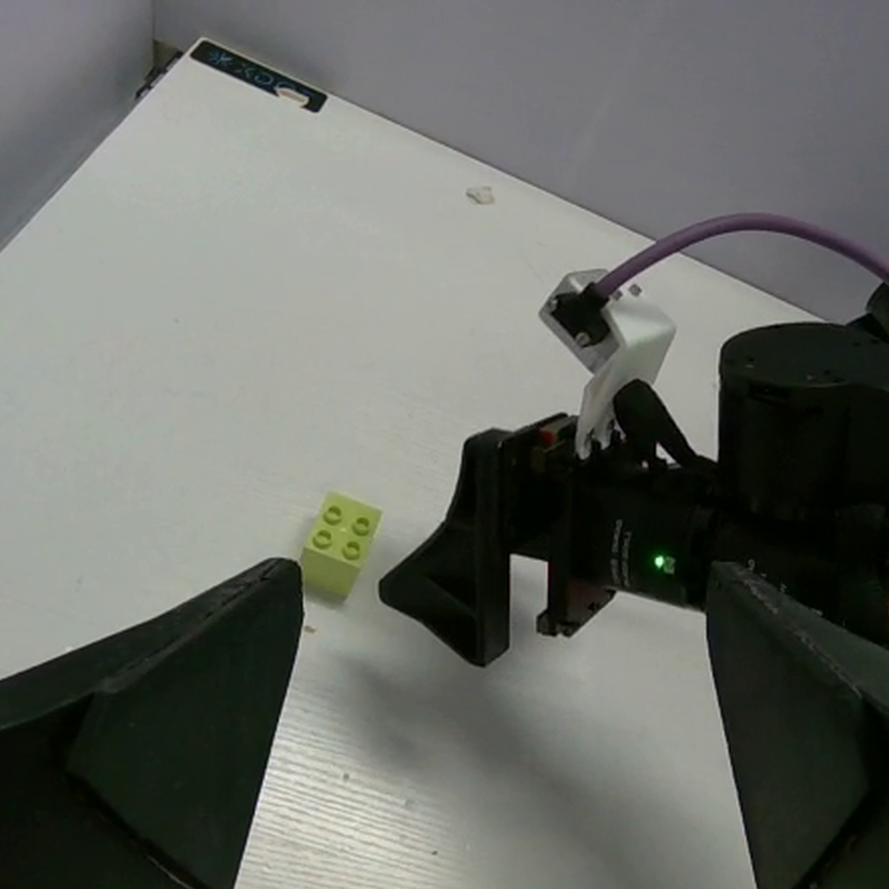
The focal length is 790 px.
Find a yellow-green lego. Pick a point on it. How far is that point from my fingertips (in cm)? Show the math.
Where the fingertips would meet: pixel (500, 578), depth ≈ 14.9 cm
Yellow-green lego: pixel (336, 546), depth ≈ 41.4 cm
Forward = object depth − fingertip depth = 41.4 − 14.9 = 26.5 cm
Right of the fingertips ≈ -9.6 cm
Down from the fingertips ≈ 1.3 cm
Distance = √(forward² + right² + down²) = √(26.5² + (-9.6)² + 1.3²) = 28.2 cm
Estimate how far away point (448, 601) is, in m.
0.352
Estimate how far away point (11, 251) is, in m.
0.484
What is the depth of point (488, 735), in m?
0.431
